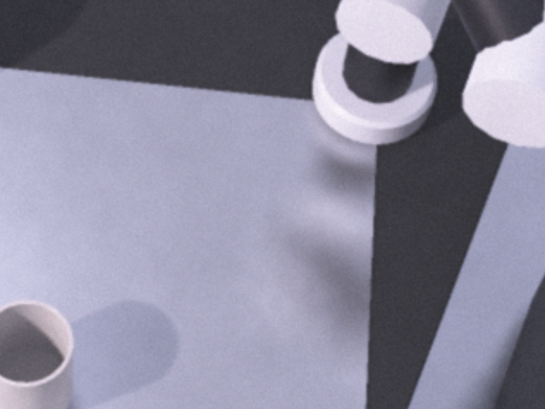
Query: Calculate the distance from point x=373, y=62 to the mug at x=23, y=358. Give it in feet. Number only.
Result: 1.2
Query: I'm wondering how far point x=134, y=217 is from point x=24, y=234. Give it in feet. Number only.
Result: 0.3
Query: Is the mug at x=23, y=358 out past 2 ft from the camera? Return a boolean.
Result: true
